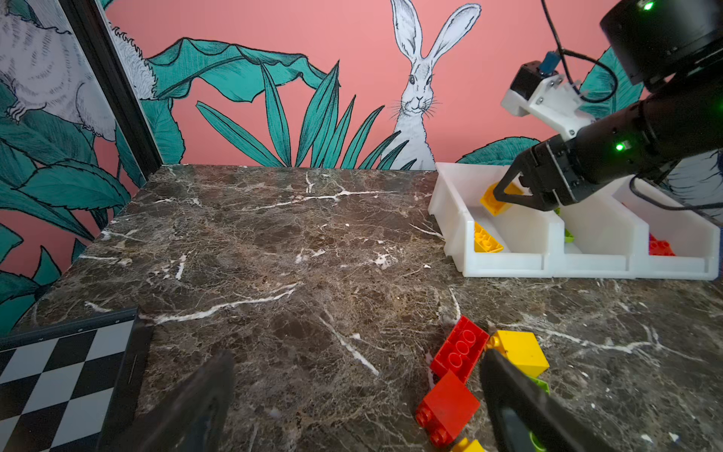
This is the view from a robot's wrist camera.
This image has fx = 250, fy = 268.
Looking at this frame, how far are the fingertips from the yellow square brick at [516, 344]?
Options: 232 mm | 163 mm
232 mm
